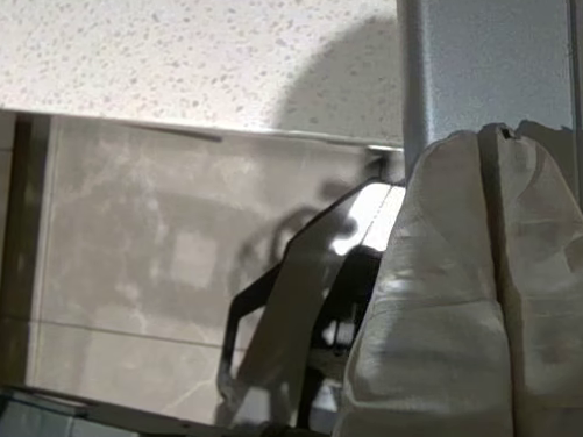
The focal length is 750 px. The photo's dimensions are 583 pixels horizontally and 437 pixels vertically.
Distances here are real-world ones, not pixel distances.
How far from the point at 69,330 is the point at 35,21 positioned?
1009 millimetres

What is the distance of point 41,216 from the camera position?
54.29 inches

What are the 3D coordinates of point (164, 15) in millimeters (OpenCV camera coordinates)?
(-70, -115, 437)

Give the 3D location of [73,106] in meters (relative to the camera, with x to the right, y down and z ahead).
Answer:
(-0.124, -0.065, 0.454)

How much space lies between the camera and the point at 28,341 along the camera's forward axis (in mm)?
1419

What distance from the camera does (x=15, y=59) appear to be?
46.6 cm

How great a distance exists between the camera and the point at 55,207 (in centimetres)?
136.8

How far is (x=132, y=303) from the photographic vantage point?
1342 mm

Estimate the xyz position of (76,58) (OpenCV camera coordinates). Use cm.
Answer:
(-12.3, -9.3, 45.4)

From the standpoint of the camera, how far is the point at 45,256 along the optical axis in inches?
54.45

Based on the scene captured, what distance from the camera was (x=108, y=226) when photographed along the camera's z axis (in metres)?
1.340

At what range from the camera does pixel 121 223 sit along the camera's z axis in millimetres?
1332

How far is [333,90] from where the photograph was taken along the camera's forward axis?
1.336 feet
